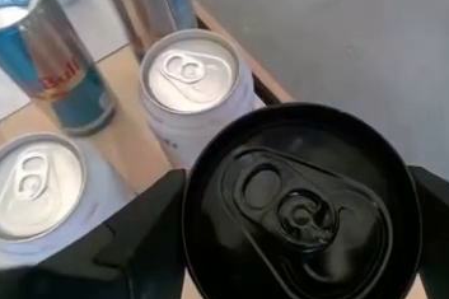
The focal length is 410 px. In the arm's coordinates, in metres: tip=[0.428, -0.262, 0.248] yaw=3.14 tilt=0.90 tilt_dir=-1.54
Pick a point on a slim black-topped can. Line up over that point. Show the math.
Slim black-topped can: at (300, 220)
Where the gripper would land: (300, 195)
Gap right in the image: about -0.001 m
Gap up in the image: about -0.011 m
Image right, in the arm's axes = (cos(yaw), sin(yaw)) = (cos(3.14), sin(3.14)) = (-1.000, 0.002)
Image up, in the arm's axes = (-sin(yaw), cos(yaw)) = (-0.002, -1.000)
Move = gap right * image right + gap up * image up = -0.001 * (-1.000, 0.002) + (-0.011) * (-0.002, -1.000) = (0.001, 0.011) m
Target = tip + move = (0.428, -0.262) + (0.001, 0.011) = (0.429, -0.251) m
Distance to move = sqrt(0.001^2 + 0.011^2) = 0.011 m
Lined up to begin with (within 0.02 m)? 0.011 < 0.02, so yes
